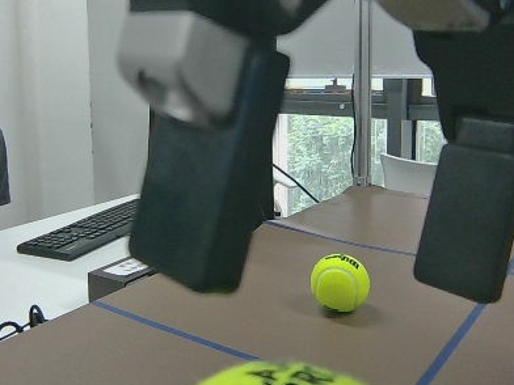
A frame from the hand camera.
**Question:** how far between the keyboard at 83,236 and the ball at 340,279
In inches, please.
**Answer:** It's about 29.3 in.

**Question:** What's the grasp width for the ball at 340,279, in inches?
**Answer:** Roughly 2.7 in.

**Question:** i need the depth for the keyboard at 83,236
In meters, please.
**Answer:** The keyboard at 83,236 sits about 1.295 m away.

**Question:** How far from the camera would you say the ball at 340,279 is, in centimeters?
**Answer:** Looks like 69.8 cm.

